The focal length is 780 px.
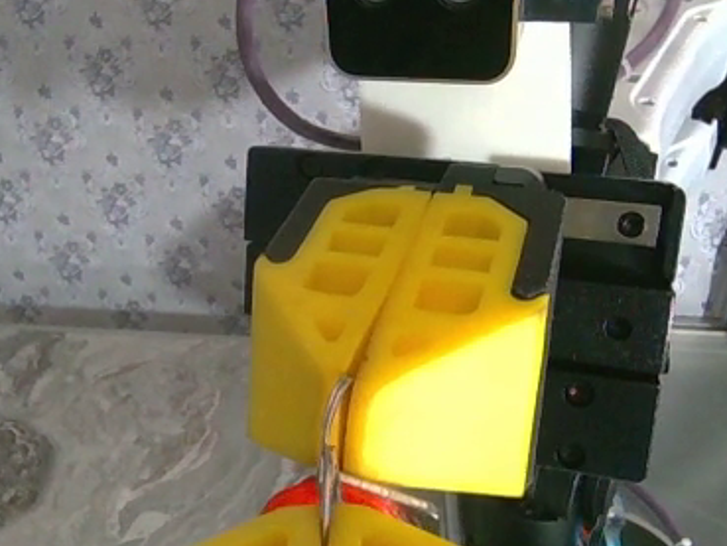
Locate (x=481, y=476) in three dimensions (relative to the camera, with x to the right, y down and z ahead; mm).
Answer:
(18, 30, 118)

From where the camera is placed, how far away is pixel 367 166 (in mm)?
177

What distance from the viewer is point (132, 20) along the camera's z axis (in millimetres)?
665

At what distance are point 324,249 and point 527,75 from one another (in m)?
0.08

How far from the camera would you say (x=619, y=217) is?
0.586ft

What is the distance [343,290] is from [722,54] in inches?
15.32

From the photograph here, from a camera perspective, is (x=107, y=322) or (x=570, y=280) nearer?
(x=570, y=280)

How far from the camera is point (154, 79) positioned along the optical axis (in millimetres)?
690

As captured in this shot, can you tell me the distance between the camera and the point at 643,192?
177mm

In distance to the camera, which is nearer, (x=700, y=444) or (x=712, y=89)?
(x=712, y=89)

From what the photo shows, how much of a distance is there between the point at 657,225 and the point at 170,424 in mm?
500

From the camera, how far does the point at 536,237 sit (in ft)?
0.46

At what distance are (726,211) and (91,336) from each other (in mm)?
599

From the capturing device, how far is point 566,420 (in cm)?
18.0

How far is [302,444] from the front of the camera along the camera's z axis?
0.11 metres

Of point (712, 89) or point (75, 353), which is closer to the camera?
point (712, 89)

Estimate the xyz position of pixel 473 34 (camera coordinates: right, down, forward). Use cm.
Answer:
(2.3, -5.0, 16.4)

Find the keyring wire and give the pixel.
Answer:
(330, 440)
